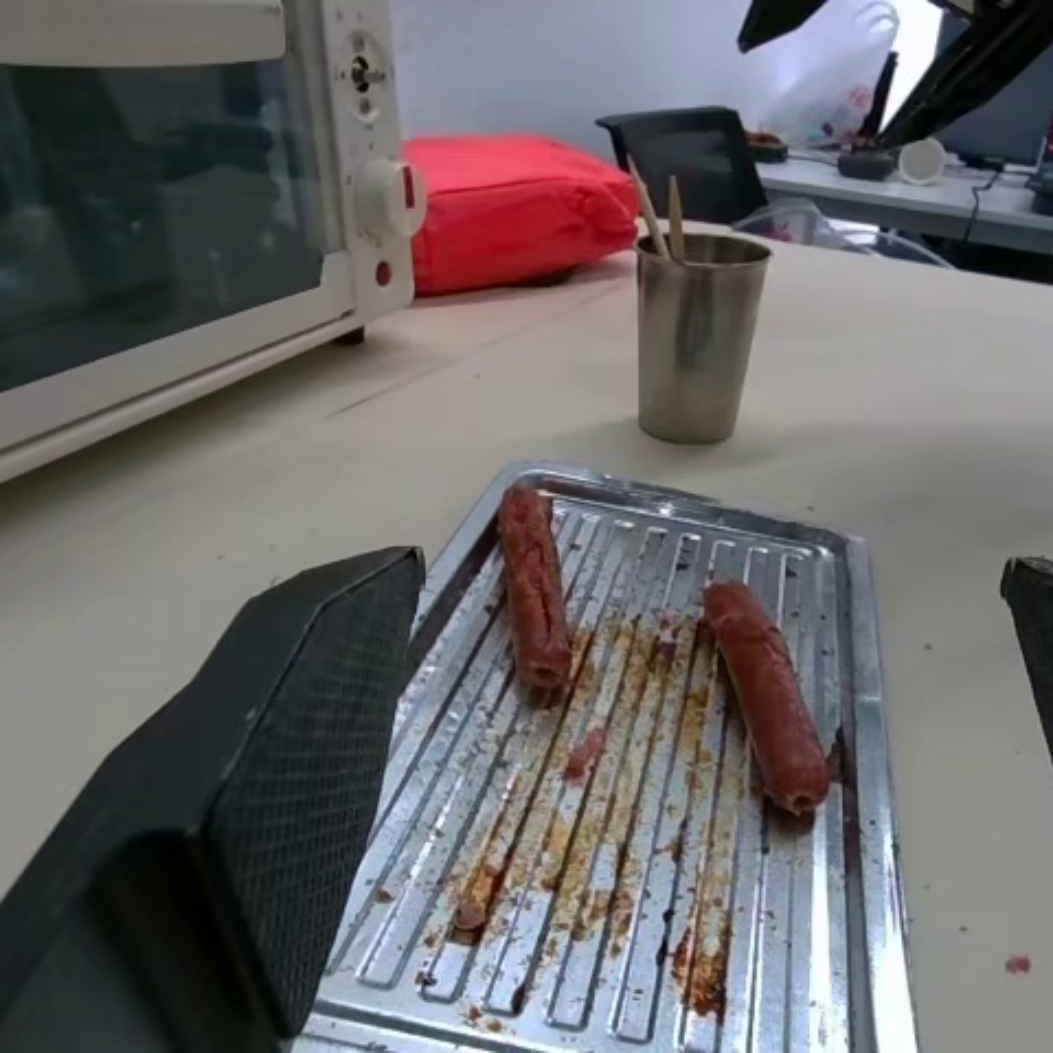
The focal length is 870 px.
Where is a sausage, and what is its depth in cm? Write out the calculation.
Position in the image: (790, 757)
Opposite edges: (740, 705), (796, 686)
Size in pixels = √((796 - 740)² + (705 - 686)²) = 59 px
True size ≈ 1.6 cm
Distance from the camera = focal length × true size / size in pixels = 870 × 1.6 / 59 = 23.6 cm
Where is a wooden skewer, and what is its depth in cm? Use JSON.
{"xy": [659, 242], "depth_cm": 39.6}
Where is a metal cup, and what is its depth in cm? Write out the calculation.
Position in the image: (696, 306)
Opposite edges: (704, 235), (704, 442)
Size in pixels = 442 - 235 = 207 px
True size ≈ 10.1 cm
Distance from the camera = focal length × true size / size in pixels = 870 × 10.1 / 207 = 42.4 cm
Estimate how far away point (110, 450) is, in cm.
36.3
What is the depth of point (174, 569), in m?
0.288
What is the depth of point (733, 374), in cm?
41.7
